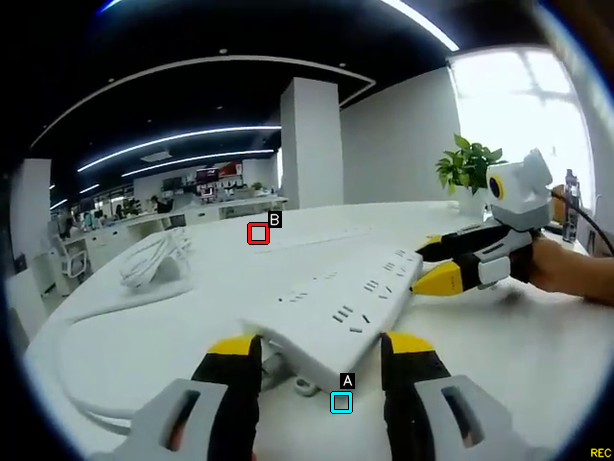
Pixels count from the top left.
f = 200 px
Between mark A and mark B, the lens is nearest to mark A.
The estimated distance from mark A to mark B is 423 mm.
